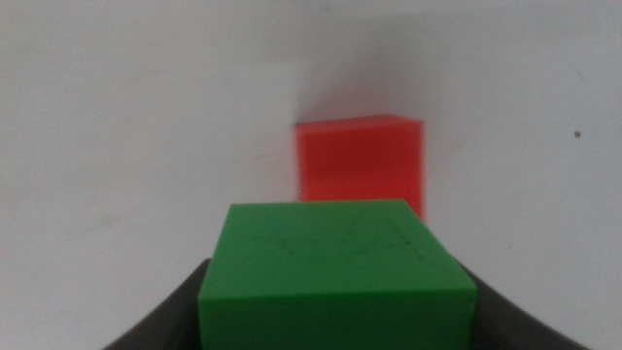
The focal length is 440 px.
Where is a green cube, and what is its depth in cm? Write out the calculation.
Location: (333, 276)
Opposite edges: (206, 275), (466, 275)
Size in the image = 466 − 206 = 260 px
True size ≈ 5.6 cm
Depth = focal length × true size ÷ size in the image = 440 × 5.6 ÷ 260 = 9.5 cm
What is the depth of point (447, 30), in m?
0.21
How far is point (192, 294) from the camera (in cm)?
9.4
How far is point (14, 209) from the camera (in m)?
0.21
